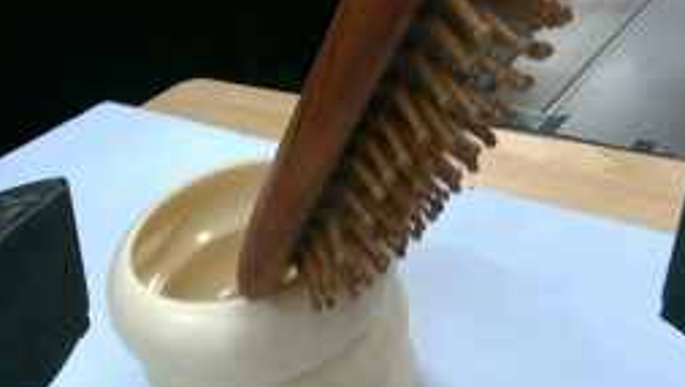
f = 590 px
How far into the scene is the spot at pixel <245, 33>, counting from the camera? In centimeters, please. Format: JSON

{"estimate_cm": 135.2}

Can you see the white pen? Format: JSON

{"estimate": false}

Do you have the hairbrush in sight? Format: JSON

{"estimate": true}

